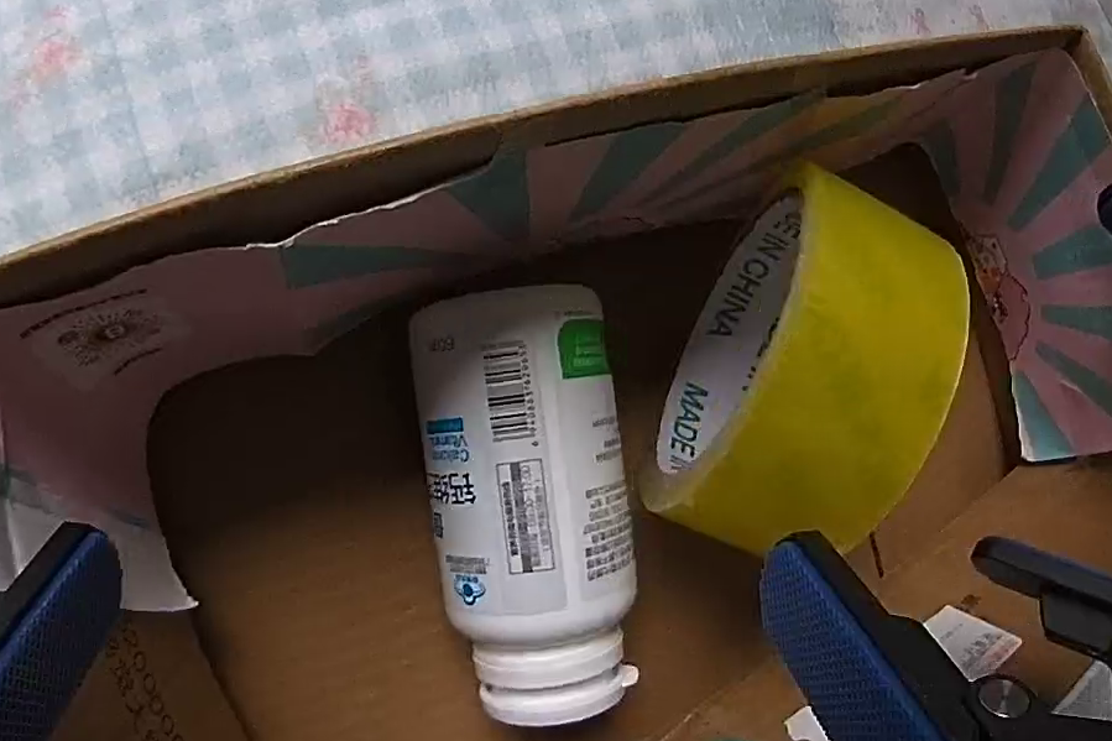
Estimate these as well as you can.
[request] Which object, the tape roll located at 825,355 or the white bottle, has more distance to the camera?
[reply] the white bottle
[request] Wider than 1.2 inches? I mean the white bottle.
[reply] yes
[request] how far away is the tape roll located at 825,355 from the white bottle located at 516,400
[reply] about 2.7 inches
